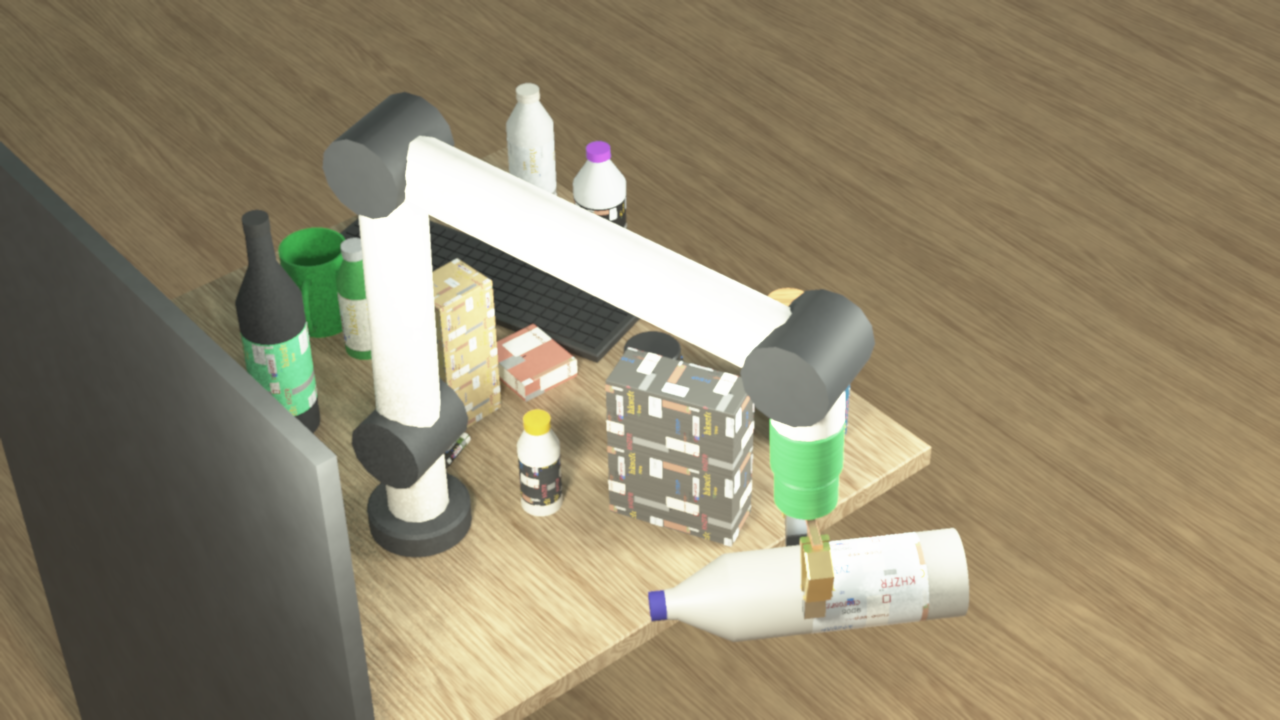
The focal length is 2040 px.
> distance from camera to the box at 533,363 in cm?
approximately 248 cm
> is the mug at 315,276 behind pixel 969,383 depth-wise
no
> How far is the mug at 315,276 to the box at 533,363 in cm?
approximately 29 cm
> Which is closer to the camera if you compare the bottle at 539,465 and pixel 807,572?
pixel 807,572
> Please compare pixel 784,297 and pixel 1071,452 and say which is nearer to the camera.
pixel 784,297
